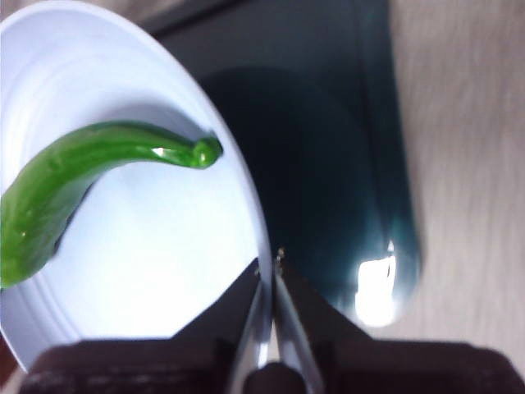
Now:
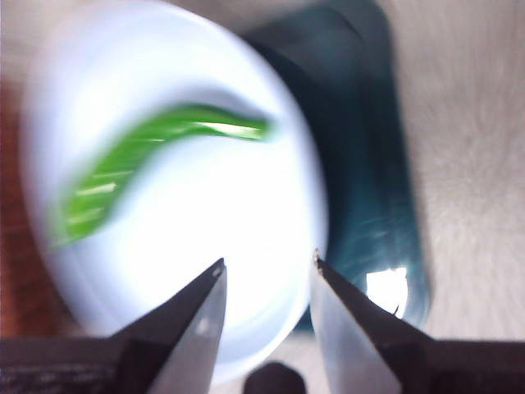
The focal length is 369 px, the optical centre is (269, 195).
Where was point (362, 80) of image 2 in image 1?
[353, 31]
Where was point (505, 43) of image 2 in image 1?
out of view
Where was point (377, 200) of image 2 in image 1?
[368, 161]
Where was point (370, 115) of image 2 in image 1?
[361, 68]
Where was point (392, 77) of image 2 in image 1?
[385, 26]
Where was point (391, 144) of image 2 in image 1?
[383, 100]
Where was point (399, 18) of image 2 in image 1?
out of view
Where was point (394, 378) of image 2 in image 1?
on the gripper
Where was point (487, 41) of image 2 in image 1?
out of view
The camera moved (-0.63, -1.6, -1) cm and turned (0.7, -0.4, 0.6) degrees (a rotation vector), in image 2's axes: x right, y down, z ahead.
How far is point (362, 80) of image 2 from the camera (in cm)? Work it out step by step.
Same point in image 1: (353, 31)
Lens distortion: small
Without the rotation = (353, 31) rotated by (-0.7, 0.4, -0.6) degrees = (354, 35)
Parallax in y = 35 - 80 = -45 px
Pixels from centre = 35 - 195 = -160 px
Depth = (focal length * move down - pixels from centre * move ahead) / parallax = (369 * (-1.6) - (-160) * (-1)) / (-45) = (-590.4 - 160) / (-45) = -750.4 / (-45) = 16.7 cm
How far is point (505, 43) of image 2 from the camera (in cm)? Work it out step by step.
Same point in image 1: out of view, so can't triangulate
Depth by eye: about 14.3 cm
